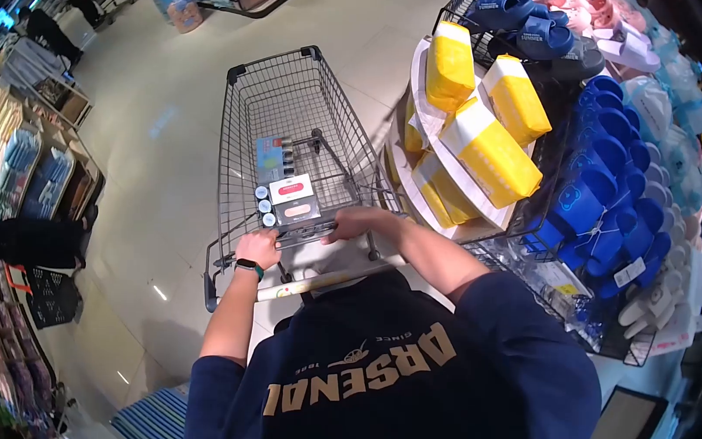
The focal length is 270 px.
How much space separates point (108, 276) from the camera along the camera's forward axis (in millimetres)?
1221

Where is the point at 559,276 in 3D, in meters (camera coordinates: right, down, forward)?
(0.459, 0.126, 0.444)

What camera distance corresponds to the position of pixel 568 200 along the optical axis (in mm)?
363

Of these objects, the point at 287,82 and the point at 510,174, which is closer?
the point at 510,174

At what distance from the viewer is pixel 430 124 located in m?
0.540

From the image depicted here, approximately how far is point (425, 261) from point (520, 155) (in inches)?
11.02

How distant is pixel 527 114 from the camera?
17.78 inches

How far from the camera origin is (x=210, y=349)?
0.330 m

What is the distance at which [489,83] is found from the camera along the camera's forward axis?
20.82 inches

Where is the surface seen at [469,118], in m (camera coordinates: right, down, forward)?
(0.224, -0.188, 0.441)

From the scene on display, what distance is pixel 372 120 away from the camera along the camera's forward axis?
158.8cm

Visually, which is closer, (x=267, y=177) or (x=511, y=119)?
(x=511, y=119)

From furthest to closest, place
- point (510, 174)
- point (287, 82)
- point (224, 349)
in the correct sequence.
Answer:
1. point (287, 82)
2. point (510, 174)
3. point (224, 349)

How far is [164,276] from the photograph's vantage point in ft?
4.290

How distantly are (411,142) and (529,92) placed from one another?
16.40 inches

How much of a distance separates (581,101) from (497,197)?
342 millimetres

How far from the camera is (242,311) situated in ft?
1.363

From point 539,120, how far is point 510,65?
15.2 centimetres

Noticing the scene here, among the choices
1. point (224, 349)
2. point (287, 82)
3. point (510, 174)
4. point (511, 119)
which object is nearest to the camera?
point (224, 349)

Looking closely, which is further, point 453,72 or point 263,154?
point 263,154

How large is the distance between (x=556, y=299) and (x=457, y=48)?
2.697 ft

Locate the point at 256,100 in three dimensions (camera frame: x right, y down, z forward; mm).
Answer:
(-398, -508, 1008)

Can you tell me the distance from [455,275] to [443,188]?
33.0cm
